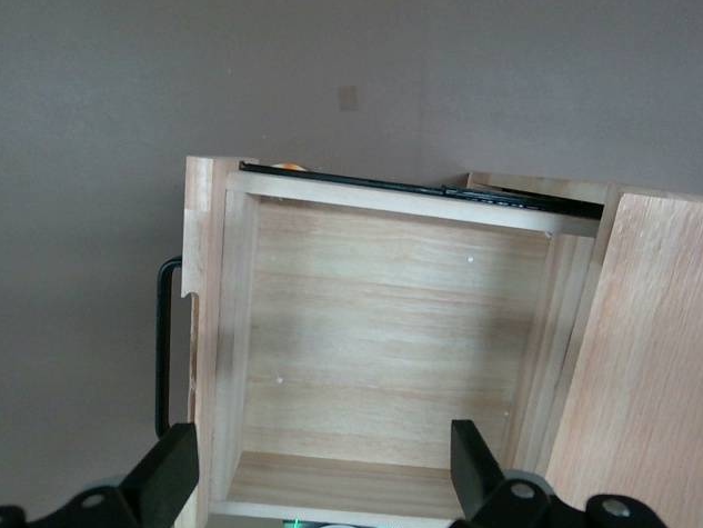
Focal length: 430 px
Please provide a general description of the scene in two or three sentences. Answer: An open, empty wooden drawer extends from a wooden cabinet above a plain floor or surface. A bar handle is fixed to the drawer's front, and a metal slide runs along its side. The jaws of a gripper are visible at the lower edge of the view.
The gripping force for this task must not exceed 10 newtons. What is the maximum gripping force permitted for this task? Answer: The maximum permitted gripping force is 10 newtons.
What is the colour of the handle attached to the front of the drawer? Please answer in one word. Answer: Black
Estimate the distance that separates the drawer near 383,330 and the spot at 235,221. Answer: ~16.6 centimetres.
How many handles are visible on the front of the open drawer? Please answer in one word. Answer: One
